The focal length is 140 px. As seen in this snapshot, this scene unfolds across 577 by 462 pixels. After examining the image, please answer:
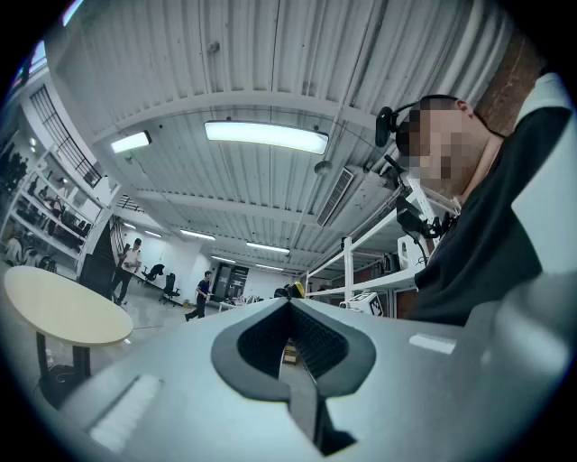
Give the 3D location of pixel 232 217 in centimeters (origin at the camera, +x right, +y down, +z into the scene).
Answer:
(-139.2, -36.8, 325.3)

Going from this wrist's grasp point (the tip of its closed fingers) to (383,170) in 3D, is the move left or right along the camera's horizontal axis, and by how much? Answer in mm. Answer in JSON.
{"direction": "right", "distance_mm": 1012}

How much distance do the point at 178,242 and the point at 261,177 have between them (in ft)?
17.031

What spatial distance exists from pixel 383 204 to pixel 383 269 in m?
0.937

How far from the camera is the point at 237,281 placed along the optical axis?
5.285 meters

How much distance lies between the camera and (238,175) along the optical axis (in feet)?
6.689

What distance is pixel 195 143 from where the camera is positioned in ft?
4.972

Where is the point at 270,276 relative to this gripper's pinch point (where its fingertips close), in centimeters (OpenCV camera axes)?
(-71.0, 180.8, 535.3)

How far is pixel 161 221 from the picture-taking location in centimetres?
392.5

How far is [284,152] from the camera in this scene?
1592 millimetres

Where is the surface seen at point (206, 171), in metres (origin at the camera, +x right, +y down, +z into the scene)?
(-1.373, -1.018, 2.008)

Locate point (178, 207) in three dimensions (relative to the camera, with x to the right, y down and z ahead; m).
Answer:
(-3.090, -0.670, 3.203)

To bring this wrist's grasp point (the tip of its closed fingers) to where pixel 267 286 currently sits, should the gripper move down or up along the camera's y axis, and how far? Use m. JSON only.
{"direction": "down", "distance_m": 2.175}

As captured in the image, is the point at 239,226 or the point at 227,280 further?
the point at 227,280

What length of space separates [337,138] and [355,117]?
1.148 feet

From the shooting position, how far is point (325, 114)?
3.240ft

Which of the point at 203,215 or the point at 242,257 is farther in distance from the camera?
the point at 242,257

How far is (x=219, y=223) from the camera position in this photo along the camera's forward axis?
12.048 feet

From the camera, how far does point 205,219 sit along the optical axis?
11.857ft

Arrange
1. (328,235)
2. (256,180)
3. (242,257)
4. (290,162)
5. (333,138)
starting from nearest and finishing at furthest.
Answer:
(333,138), (290,162), (256,180), (328,235), (242,257)

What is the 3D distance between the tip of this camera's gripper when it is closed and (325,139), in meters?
1.305

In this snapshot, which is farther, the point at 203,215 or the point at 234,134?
the point at 203,215

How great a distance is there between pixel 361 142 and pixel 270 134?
1034mm

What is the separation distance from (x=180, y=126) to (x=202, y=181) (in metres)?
1.092

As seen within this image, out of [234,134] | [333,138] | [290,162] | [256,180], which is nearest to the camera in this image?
[234,134]

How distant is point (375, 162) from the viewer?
4.763 feet

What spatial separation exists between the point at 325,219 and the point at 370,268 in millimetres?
1047
